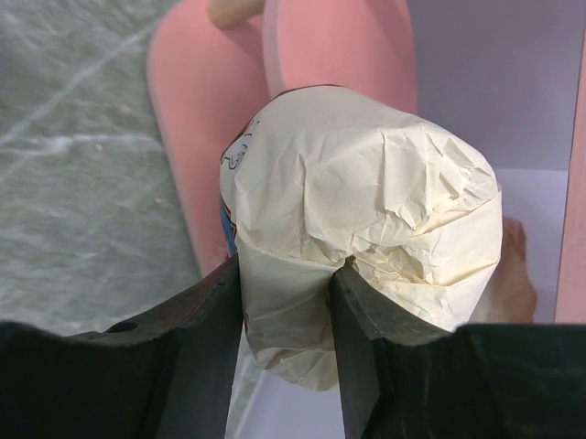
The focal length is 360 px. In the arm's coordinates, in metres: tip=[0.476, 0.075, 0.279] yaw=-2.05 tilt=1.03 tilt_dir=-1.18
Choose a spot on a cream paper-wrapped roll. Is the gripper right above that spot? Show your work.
Cream paper-wrapped roll: pixel (334, 176)
Where the gripper would land: (85, 206)
Offset right in the image ≈ -0.005 m, after correcting for the viewing angle (in raw pixels, the point is right of the landing spot)
Offset up in the image ≈ 0.037 m
Image right, in the arm's axes = (cos(yaw), sin(yaw)) = (cos(-2.05), sin(-2.05)) = (-0.461, -0.887)
Image up, in the arm's axes = (-sin(yaw), cos(yaw)) = (0.887, -0.461)
Move = offset right · image right + offset up · image up = -0.005 · (-0.461, -0.887) + 0.037 · (0.887, -0.461) = (0.035, -0.013) m
New position = tip + move = (0.476, 0.075) + (0.035, -0.013) = (0.511, 0.062) m
Distance to move = √(0.035² + (-0.013)²) = 0.037 m
Lined up (within 0.02 m)? 0.037 ≥ 0.02, so no
